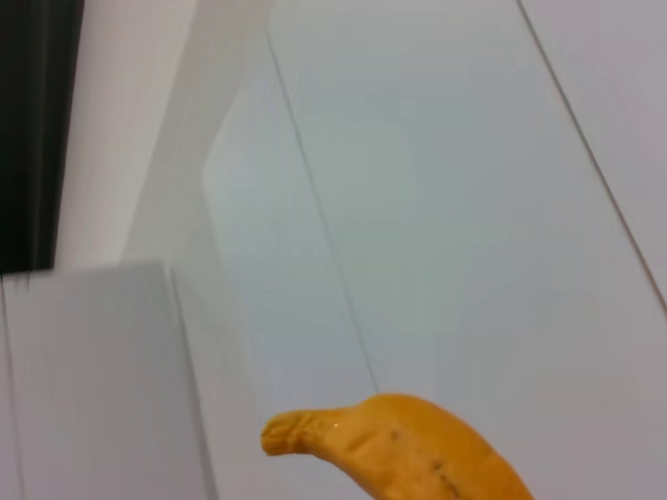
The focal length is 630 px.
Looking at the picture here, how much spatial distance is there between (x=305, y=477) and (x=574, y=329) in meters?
0.508

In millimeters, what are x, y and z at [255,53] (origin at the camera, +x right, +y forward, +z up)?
(-114, 854, 268)

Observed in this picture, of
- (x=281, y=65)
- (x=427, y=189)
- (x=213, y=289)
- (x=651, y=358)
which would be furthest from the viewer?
(x=213, y=289)

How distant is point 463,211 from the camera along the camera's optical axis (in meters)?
0.534

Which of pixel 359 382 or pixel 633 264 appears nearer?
pixel 633 264

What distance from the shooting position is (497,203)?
1.641ft

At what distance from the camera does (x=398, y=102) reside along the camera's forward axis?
0.596m

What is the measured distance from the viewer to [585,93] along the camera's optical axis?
426 millimetres

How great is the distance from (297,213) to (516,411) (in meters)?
0.391

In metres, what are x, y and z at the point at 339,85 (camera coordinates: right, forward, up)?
(-0.001, 0.682, 0.180)

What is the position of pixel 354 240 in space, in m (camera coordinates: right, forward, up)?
(0.016, 0.688, 0.013)

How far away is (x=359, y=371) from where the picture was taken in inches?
27.75

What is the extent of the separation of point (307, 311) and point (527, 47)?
443 mm

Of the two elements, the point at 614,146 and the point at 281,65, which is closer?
the point at 614,146

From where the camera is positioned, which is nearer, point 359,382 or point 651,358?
point 651,358

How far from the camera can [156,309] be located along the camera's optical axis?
1330 millimetres

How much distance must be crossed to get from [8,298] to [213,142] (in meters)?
0.572

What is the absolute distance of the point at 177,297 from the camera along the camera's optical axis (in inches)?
51.24

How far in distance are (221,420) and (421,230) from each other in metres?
0.677

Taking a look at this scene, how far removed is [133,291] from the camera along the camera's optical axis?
4.380 ft

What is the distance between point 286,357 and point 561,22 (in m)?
0.571

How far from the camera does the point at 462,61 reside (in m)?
0.520

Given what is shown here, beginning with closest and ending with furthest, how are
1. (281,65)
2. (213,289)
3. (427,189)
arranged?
(427,189) < (281,65) < (213,289)
